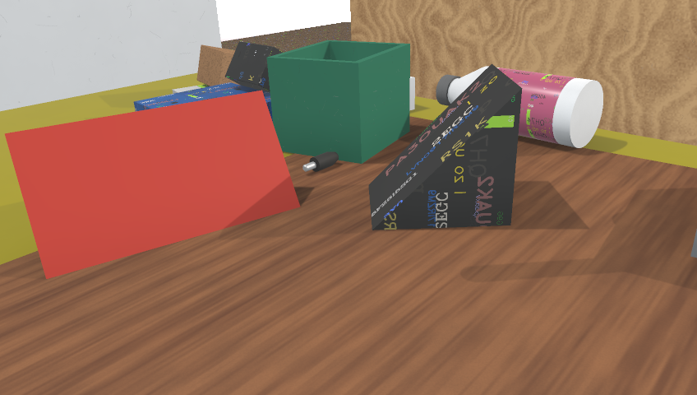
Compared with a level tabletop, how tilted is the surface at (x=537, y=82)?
31 deg

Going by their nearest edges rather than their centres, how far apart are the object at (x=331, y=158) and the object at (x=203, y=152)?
31 mm

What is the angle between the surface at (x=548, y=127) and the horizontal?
71 deg

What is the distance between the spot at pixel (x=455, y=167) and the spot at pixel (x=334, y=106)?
151 mm

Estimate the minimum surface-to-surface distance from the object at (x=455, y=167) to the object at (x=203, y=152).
48 mm

